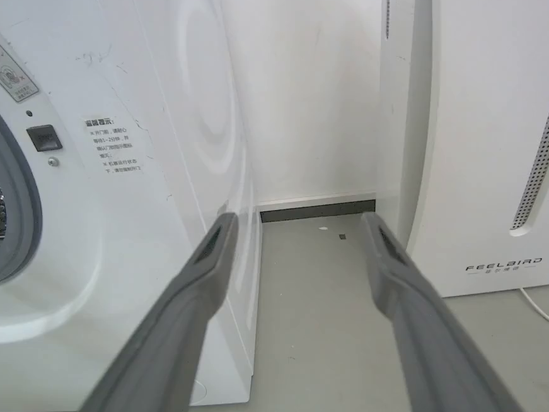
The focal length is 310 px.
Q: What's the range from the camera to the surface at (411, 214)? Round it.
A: Close to 0.53 m.
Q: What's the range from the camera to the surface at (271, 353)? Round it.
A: Close to 0.60 m.
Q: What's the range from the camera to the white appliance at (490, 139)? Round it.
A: Close to 0.40 m.
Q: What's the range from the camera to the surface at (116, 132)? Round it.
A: Close to 0.25 m.
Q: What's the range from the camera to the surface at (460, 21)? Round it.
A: Close to 0.34 m.
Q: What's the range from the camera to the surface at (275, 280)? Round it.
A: Close to 0.76 m.
